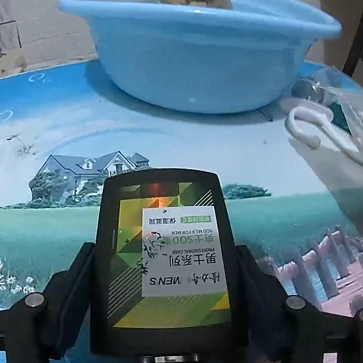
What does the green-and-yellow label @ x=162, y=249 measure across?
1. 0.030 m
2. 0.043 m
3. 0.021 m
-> 2
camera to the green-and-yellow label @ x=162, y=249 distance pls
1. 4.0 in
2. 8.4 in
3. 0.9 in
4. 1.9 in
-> 1
